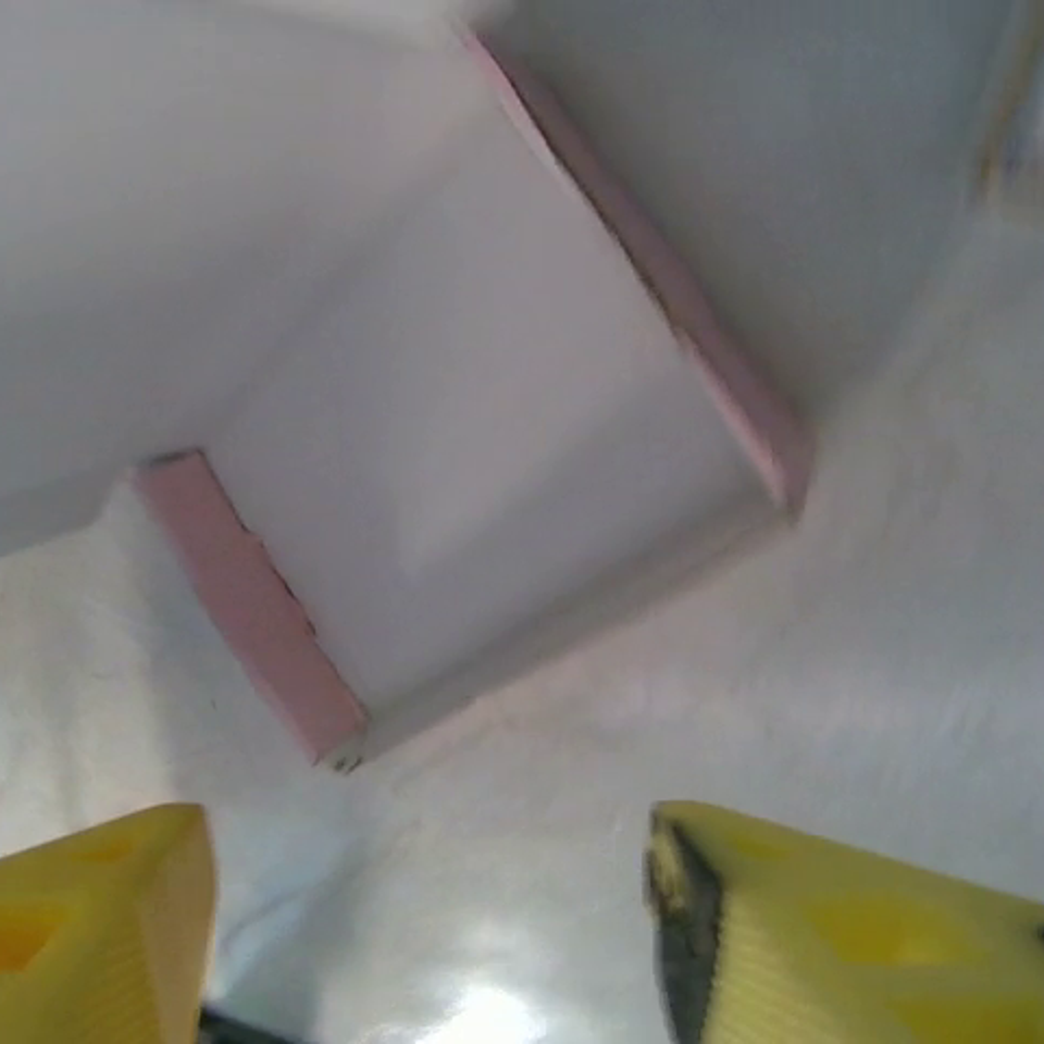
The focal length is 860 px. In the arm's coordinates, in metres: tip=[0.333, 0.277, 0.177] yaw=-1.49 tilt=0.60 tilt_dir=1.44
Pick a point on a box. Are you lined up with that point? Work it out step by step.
Box: at (468, 436)
Going straight down, the gripper lands at: (775, 478)
Error right in the picture ≈ -0.092 m
Error up in the picture ≈ 0.000 m
Picture right, in the arm's axes = (cos(yaw), sin(yaw)) = (cos(-1.49), sin(-1.49)) = (0.081, -0.997)
Picture up, in the arm's axes = (-sin(yaw), cos(yaw)) = (0.997, 0.081)
Move = error right * picture right + error up * picture up = -0.092 * (0.081, -0.997) + 0.000 * (0.997, 0.081) = (-0.007, 0.092) m
Goal = tip + move = (0.333, 0.277) + (-0.007, 0.092) = (0.326, 0.369) m
Length of the move = sqrt((-0.007)^2 + 0.092^2) = 0.092 m
Lined up (within 0.02 m)? 0.092 >= 0.02, so no
